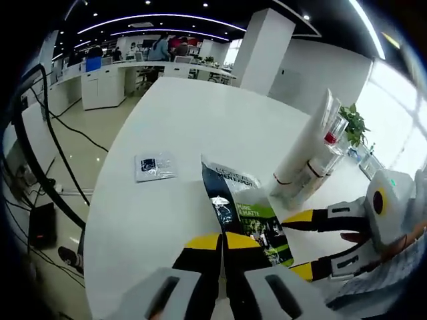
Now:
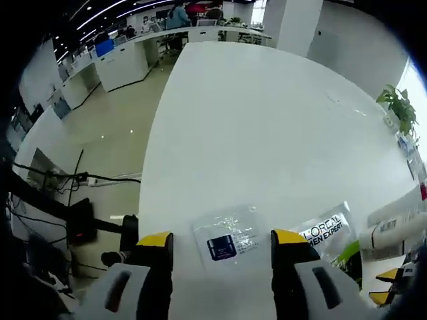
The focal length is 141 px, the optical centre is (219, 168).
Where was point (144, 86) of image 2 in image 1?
[116, 113]
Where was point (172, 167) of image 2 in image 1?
[133, 135]
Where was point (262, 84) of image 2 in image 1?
[200, 106]
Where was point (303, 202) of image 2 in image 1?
[206, 155]
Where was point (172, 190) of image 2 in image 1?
[130, 142]
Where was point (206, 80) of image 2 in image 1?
[163, 102]
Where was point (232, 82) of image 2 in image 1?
[179, 104]
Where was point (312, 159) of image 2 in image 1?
[219, 139]
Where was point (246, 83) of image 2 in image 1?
[188, 105]
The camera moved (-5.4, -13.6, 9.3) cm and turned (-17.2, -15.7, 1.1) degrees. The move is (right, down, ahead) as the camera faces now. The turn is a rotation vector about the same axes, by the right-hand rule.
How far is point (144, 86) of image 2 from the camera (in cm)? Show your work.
Same point in image 1: (116, 113)
Lens distortion: too large to triangulate
Estimated depth ≈ 148.5 cm
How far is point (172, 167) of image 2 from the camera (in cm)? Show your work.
Same point in image 1: (133, 135)
Lens distortion: too large to triangulate
Estimated depth ≈ 15.2 cm
